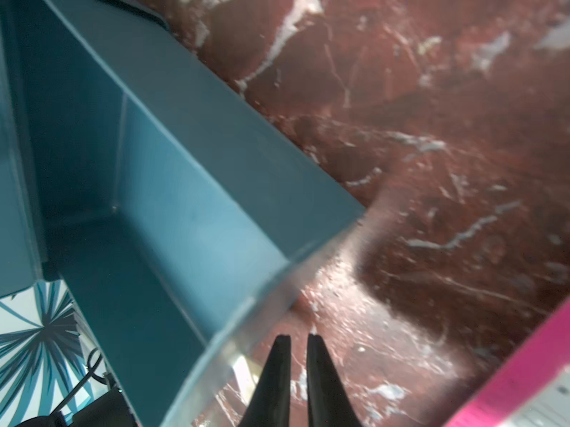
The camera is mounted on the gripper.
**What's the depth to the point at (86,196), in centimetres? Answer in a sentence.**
The camera is 22.6 centimetres from the point at (86,196).

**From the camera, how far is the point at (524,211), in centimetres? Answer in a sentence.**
The point at (524,211) sits about 7.1 centimetres away.

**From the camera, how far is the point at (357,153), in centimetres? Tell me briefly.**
10.0 centimetres.

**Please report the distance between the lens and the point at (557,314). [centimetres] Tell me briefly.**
Depth: 6.5 centimetres.

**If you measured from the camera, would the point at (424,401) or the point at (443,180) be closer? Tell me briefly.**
Looks like the point at (443,180).

